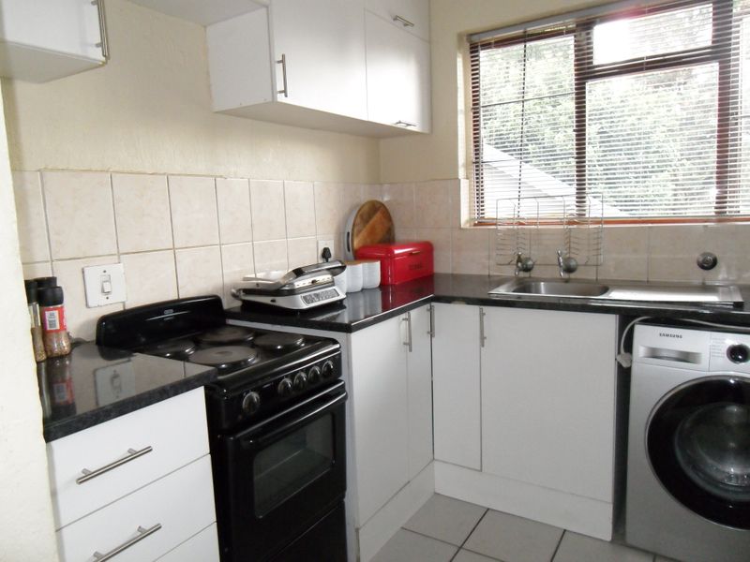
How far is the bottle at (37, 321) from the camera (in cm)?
136.5
